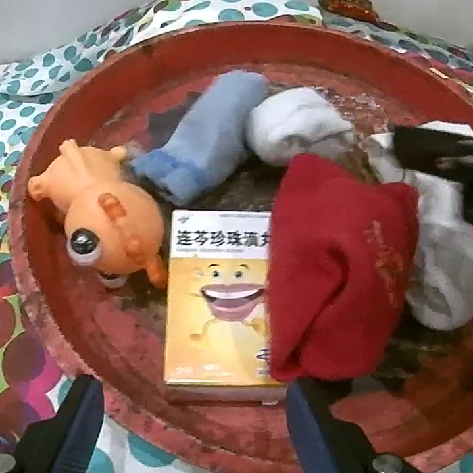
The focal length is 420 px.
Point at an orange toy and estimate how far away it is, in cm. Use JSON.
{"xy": [111, 221], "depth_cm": 17.0}
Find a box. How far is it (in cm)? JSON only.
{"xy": [217, 316], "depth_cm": 17.0}
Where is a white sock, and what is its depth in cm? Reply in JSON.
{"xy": [295, 121], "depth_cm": 20.7}
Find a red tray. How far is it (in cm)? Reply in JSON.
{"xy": [461, 386], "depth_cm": 17.5}
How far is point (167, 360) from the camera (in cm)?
16.0
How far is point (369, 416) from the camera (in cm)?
17.3
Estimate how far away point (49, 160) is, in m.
0.224
